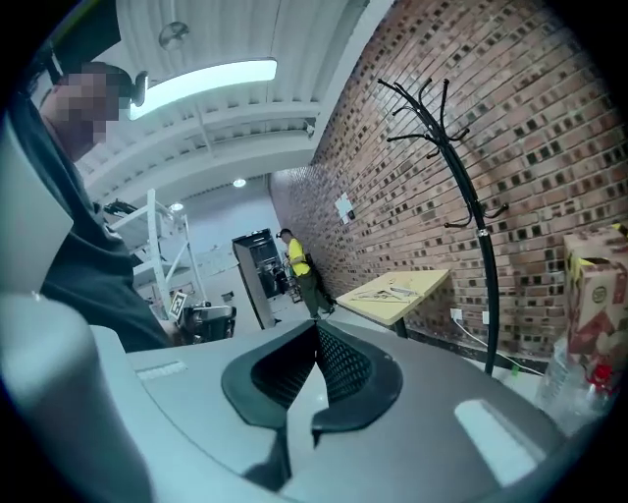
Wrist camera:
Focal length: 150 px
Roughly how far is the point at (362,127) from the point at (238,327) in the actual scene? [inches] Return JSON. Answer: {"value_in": 123.6}
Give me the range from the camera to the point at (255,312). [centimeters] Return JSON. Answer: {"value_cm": 226.8}
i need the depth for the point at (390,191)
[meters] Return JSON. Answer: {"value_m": 1.053}
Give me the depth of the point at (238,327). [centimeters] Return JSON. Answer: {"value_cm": 217.2}
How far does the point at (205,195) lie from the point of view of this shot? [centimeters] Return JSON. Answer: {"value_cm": 509.4}
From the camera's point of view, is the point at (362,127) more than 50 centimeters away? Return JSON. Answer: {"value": true}
